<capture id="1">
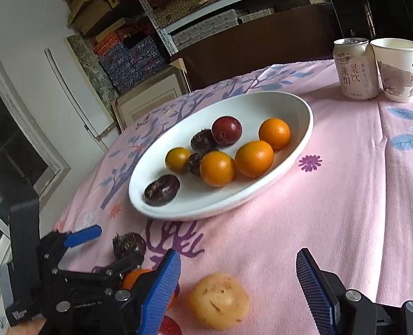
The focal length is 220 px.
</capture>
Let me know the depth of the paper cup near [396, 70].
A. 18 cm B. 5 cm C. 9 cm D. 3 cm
A
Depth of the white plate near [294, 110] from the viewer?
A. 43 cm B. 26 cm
B
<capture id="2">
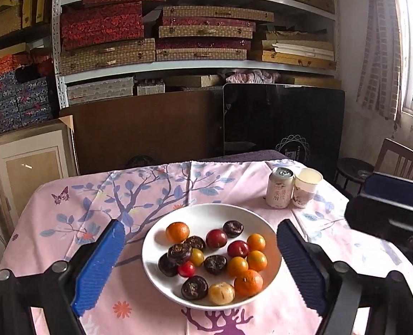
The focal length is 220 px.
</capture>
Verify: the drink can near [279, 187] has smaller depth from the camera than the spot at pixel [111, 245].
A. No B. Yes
A
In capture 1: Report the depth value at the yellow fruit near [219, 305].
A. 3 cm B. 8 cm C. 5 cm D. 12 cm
D
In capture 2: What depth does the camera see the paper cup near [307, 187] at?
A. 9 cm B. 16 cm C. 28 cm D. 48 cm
D
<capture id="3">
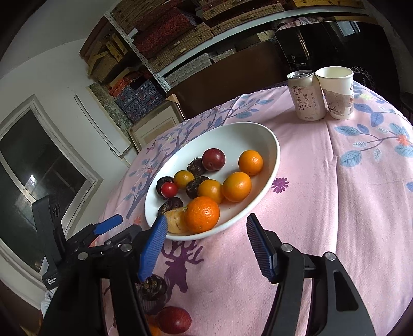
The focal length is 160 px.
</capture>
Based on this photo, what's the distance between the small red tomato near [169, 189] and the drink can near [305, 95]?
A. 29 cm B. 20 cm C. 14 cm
A
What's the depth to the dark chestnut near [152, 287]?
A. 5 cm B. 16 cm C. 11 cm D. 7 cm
B
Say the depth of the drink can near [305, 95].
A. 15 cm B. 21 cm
B
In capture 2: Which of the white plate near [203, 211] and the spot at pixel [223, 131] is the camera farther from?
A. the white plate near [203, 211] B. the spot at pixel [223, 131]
B
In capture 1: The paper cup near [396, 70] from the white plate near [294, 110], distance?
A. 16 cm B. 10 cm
A
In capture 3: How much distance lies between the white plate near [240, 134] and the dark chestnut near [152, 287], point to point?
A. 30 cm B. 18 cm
A
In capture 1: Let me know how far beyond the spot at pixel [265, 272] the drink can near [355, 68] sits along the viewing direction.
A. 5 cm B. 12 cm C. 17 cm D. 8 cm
D
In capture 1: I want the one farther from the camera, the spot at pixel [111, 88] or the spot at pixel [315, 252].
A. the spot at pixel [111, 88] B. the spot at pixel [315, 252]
A
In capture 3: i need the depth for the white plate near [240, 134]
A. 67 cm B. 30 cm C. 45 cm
B
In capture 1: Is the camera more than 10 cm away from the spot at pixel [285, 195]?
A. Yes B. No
A
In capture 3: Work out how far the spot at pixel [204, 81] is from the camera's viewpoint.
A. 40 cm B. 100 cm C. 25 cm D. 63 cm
B
